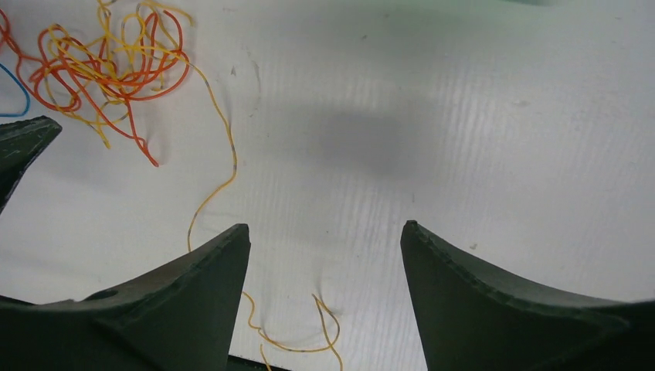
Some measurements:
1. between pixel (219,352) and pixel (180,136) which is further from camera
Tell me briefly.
Pixel (180,136), I'd say.
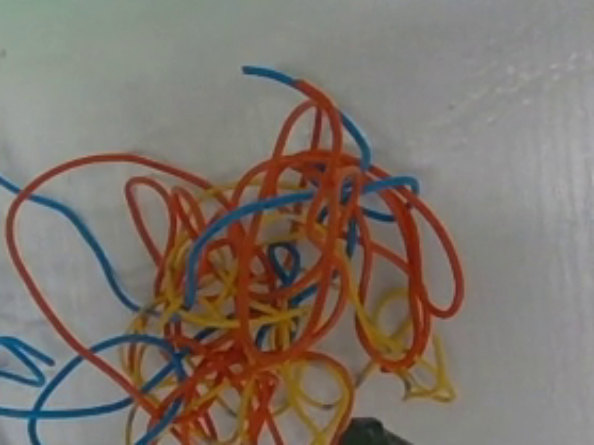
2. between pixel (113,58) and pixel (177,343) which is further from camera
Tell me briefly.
Pixel (113,58), I'd say.
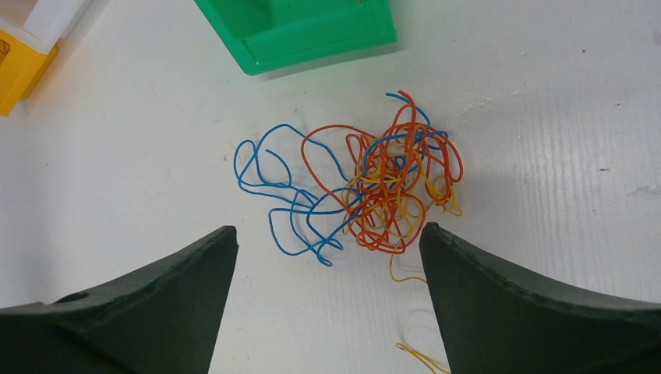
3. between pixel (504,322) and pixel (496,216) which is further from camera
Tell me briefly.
Pixel (496,216), I'd say.
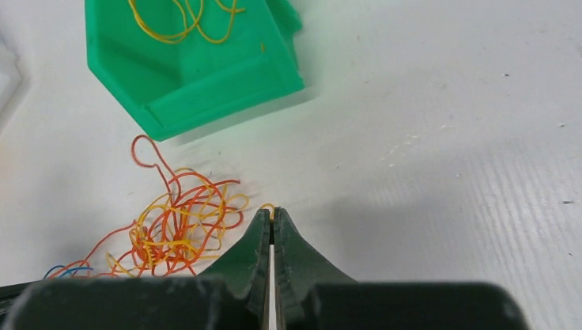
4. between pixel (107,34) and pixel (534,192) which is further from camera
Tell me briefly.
Pixel (107,34), I'd say.
